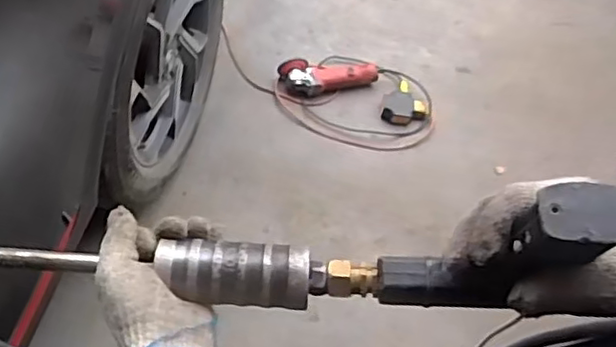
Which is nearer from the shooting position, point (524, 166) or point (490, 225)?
point (490, 225)

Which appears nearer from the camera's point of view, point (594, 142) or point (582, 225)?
point (582, 225)

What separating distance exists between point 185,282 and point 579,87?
1.763 metres

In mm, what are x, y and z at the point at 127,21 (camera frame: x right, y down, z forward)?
(-324, -273, 1100)

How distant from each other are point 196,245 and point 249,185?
1168 mm

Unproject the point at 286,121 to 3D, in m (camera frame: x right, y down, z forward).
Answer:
(-0.064, -0.151, 1.837)

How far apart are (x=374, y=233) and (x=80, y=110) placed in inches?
33.14

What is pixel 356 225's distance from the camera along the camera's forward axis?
1.643 m

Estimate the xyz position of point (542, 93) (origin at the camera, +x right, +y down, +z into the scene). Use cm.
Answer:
(68.3, -23.7, 193.6)

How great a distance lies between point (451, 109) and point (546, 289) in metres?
1.519

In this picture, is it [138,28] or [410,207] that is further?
[410,207]

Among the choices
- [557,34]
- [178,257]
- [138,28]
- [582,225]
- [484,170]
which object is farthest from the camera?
[557,34]

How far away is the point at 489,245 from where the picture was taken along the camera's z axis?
15.80 inches

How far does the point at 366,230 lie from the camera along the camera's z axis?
1.636m

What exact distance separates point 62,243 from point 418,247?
0.886m

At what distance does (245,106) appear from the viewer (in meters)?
1.831

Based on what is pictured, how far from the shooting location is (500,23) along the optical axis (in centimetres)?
208.7

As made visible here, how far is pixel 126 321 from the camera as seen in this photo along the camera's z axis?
1.430ft

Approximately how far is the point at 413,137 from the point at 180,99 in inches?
25.60

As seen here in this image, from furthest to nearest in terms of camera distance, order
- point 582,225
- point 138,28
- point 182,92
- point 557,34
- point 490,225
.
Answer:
point 557,34 → point 182,92 → point 138,28 → point 490,225 → point 582,225

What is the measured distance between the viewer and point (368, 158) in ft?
5.708

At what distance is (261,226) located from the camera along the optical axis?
1.619 meters

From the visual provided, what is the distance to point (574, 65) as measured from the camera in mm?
1999
